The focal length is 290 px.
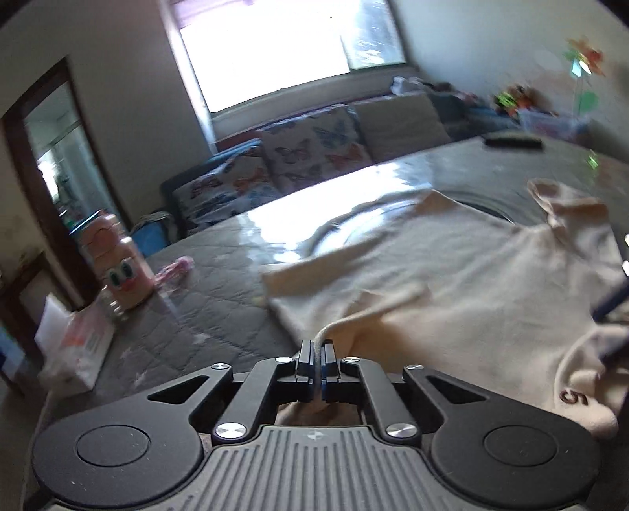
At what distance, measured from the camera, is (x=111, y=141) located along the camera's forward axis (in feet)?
4.905

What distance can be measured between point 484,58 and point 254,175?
193.6 cm

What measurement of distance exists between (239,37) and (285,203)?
2.533 meters

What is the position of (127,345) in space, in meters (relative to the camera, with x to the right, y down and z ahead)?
(-0.249, 0.091, 0.317)

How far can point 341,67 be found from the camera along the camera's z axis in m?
2.275

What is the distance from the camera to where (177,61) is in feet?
4.522

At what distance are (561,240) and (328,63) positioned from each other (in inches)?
111.40

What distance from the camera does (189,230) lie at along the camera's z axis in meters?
1.568

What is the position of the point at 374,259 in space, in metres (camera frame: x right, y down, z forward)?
(0.063, -0.018, 0.318)

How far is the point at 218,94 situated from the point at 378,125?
1527 millimetres

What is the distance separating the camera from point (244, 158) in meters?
1.647

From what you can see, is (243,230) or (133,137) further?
(133,137)

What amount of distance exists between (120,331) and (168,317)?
0.099 m

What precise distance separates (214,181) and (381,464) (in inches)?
71.27

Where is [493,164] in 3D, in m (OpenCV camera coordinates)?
(0.342, -0.216, 0.461)

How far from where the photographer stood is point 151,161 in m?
1.661

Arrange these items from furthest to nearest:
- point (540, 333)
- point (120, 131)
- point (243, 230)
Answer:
point (120, 131) → point (243, 230) → point (540, 333)

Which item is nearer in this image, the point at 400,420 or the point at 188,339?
the point at 400,420

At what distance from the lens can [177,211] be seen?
5.420ft

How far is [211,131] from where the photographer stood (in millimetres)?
2039

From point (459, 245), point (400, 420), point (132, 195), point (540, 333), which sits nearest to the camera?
point (400, 420)

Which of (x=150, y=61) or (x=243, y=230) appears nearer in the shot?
(x=243, y=230)

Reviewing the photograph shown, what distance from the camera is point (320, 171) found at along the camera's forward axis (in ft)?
5.573
